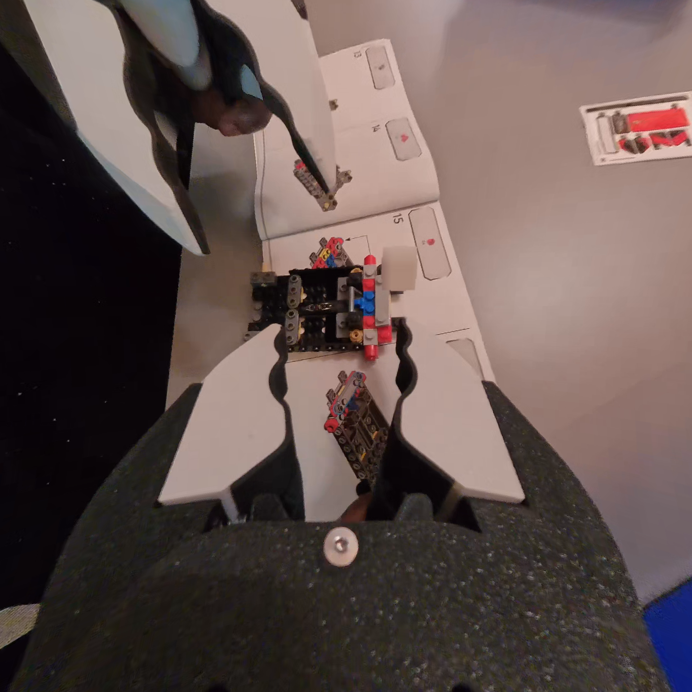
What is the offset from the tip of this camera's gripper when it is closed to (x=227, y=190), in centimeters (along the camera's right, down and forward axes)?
(-9.5, -11.7, 9.2)

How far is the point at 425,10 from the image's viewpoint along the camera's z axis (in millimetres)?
260

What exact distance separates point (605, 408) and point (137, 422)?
302mm

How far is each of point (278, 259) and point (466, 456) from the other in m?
0.178

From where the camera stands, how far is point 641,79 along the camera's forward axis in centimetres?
20.4

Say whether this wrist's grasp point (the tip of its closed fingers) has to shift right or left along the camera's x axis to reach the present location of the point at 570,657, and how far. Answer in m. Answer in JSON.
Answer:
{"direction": "right", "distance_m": 0.031}

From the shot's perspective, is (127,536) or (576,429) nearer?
(127,536)

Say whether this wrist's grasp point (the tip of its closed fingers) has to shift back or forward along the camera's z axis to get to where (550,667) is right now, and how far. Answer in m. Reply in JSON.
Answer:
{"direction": "back", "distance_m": 0.106}

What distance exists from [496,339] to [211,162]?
0.874 ft

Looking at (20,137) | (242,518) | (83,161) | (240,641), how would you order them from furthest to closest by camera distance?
(83,161) > (20,137) > (242,518) > (240,641)

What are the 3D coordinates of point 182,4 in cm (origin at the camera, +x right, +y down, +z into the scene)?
(-6.7, -14.0, 11.9)

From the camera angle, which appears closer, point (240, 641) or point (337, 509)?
point (240, 641)

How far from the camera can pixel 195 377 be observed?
0.192 metres

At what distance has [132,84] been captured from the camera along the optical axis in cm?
10.5

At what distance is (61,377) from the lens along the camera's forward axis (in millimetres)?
195

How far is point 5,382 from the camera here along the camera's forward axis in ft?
0.564

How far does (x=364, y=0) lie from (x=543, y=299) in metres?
0.337

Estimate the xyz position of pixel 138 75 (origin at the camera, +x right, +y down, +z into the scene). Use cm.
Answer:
(-7.8, -10.1, 10.9)

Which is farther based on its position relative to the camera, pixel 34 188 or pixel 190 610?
pixel 34 188

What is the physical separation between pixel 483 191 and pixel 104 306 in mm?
286

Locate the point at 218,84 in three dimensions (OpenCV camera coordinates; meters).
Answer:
(-0.065, -0.134, 0.149)

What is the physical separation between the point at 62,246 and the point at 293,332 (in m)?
0.175

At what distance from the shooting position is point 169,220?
4.52 inches

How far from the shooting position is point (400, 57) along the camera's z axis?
248 millimetres

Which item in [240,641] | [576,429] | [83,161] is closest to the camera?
[240,641]

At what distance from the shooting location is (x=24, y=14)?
9.6cm

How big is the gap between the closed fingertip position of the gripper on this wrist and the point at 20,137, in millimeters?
231
